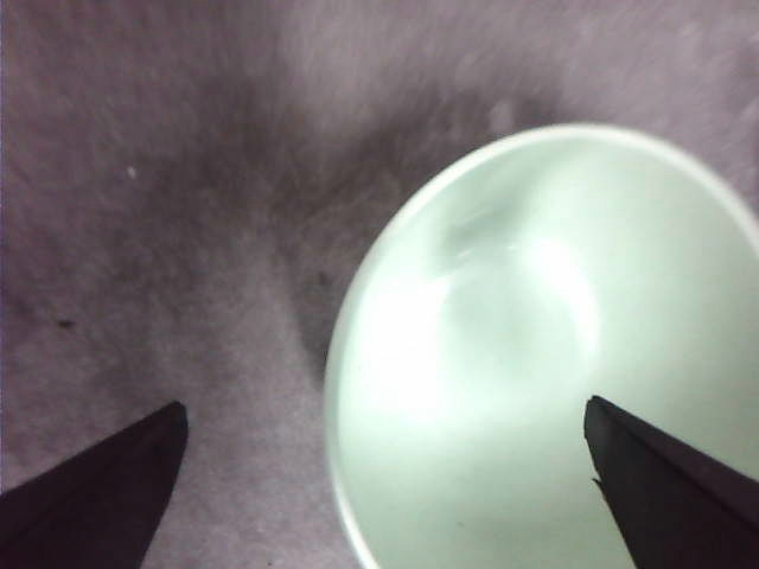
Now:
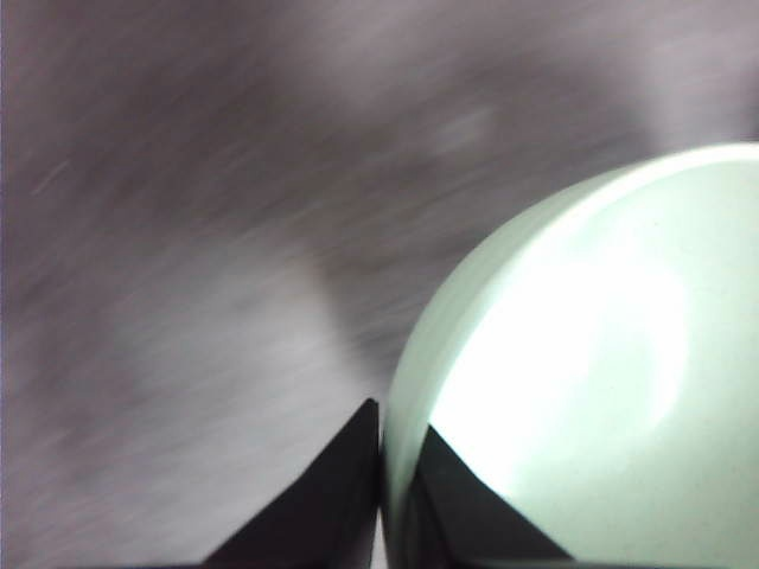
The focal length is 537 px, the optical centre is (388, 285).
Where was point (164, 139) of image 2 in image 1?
[236, 132]
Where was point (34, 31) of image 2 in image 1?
[117, 38]
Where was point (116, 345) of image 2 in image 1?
[198, 330]
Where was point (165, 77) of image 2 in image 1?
[235, 76]
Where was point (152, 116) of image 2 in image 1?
[225, 112]
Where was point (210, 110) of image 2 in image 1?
[276, 104]
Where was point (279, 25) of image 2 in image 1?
[335, 24]
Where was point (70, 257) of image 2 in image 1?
[154, 247]
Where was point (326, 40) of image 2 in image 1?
[378, 36]
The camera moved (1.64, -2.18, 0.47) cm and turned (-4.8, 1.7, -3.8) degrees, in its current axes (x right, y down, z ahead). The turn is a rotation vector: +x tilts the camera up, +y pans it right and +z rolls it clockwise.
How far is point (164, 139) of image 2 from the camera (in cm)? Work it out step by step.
Same point in image 1: (236, 132)
Lens distortion: small
With the camera's turn undone = (236, 132) rotated by (4.8, -1.7, 3.8) degrees = (226, 70)
Shift in y = 70 - 139 = -69 px
Pixels from centre = 70 - 285 = -215 px
Depth = (focal length * move down - pixels from centre * move ahead) / shift = (537 * (-2.18) - (-215) * 0.47) / (-69) = (-1170.66 - (-101.05)) / (-69) = -1069.61 / (-69) = 15.5 cm
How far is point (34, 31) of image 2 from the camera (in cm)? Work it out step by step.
Same point in image 1: (117, 38)
Lens distortion: small
With the camera's turn undone = (117, 38) rotated by (4.8, -1.7, 3.8) degrees = (103, -43)
Shift in y = -43 - 31 = -74 px
Pixels from centre = -43 - 285 = -328 px
Depth = (focal length * move down - pixels from centre * move ahead) / shift = (537 * (-2.18) - (-328) * 0.47) / (-74) = (-1170.66 - (-154.16)) / (-74) = -1016.5 / (-74) = 13.7 cm
